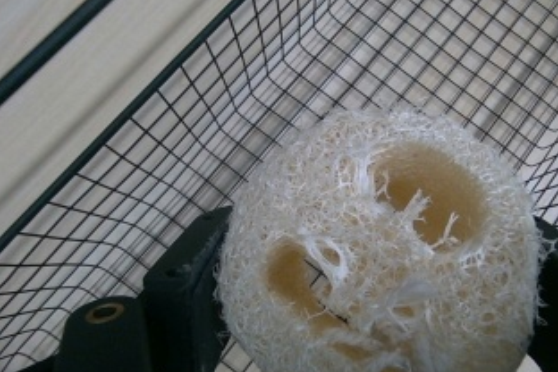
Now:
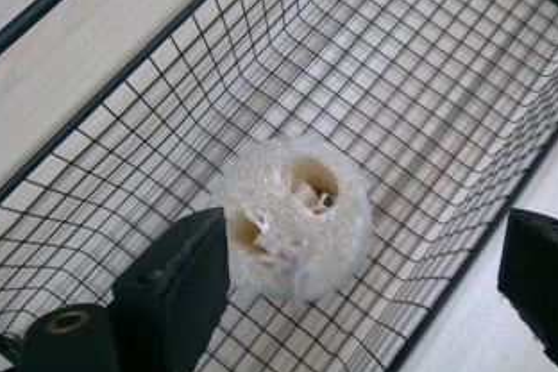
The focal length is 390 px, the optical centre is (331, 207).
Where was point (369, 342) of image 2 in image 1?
out of view
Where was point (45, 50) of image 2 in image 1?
hidden
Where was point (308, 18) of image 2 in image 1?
[323, 30]
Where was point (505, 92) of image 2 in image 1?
[532, 114]
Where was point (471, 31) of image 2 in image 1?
[497, 47]
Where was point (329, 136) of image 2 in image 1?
hidden
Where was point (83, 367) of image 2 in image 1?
on the gripper
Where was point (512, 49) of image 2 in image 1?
[540, 67]
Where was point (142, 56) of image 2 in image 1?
[149, 90]
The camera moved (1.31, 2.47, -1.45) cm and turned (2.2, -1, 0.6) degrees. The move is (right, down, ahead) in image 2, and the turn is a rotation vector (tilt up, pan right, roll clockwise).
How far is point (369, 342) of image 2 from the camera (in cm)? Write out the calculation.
In image 1: out of view, so can't triangulate
Depth: about 20.8 cm
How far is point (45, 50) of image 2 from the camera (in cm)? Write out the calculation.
In image 1: hidden, so can't triangulate
Depth: about 22.8 cm
